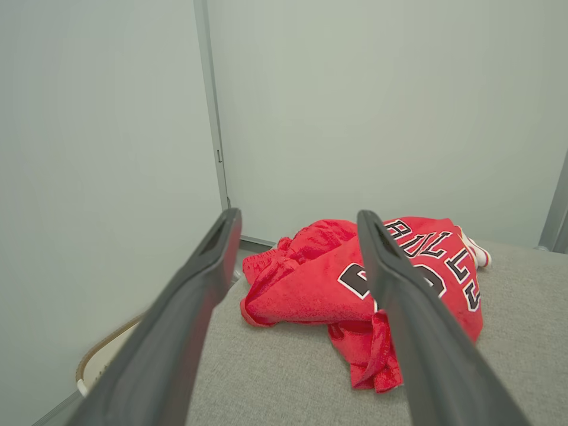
The spot at (x=170, y=245) has a depth from the camera of 69cm.
The distance from the camera to the spot at (x=507, y=269) is 40cm.
The direct distance between the spot at (x=231, y=346) and the spot at (x=60, y=140) works out to 42cm.
Of the spot at (x=432, y=18) and the spot at (x=251, y=306), the one with the larger depth is the spot at (x=432, y=18).
The spot at (x=60, y=140) sits 45cm from the camera.
The camera depth at the spot at (x=424, y=298) is 7cm.
Looking through the camera, the spot at (x=231, y=346) is about 32cm away.
Going straight from the spot at (x=432, y=18) to the spot at (x=424, y=298) covers 77cm.
